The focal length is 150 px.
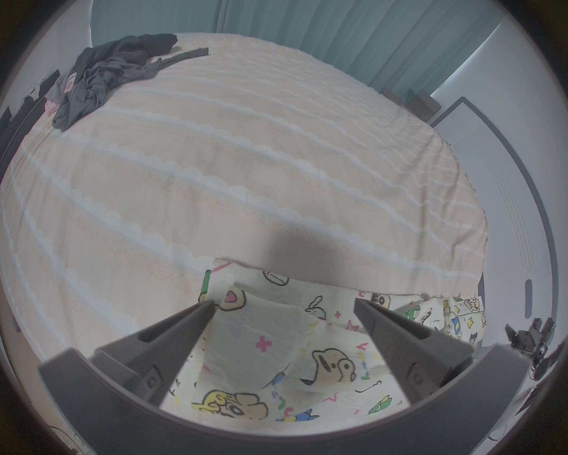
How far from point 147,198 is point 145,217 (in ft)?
0.070

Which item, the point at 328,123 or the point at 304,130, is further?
the point at 328,123

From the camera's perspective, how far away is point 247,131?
0.188 m

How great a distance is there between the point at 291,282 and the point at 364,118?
476 millimetres

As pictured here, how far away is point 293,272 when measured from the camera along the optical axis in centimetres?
13.9

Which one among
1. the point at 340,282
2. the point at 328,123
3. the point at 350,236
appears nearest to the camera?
the point at 340,282

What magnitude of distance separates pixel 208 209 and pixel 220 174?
4.2cm

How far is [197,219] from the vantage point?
0.131 metres

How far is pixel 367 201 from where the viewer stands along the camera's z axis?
0.209 metres

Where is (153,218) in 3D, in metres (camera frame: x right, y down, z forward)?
(-0.121, -0.008, 0.117)

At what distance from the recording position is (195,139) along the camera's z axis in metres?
0.159

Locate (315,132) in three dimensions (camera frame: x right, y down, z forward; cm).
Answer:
(5.6, -16.3, 23.5)

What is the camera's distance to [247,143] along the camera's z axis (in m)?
0.180

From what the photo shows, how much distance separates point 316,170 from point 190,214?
161mm

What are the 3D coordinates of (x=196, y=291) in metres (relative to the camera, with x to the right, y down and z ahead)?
(-0.071, 0.052, 0.111)

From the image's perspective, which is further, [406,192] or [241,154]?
[406,192]

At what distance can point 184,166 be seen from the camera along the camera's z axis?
0.143 m

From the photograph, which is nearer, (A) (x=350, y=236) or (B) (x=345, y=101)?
(A) (x=350, y=236)

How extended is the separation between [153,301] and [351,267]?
0.195m

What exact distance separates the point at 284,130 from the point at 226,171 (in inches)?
4.77

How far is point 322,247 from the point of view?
158 millimetres

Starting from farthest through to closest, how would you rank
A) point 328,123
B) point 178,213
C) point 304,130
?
point 328,123
point 304,130
point 178,213

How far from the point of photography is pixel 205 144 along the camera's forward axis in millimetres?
161
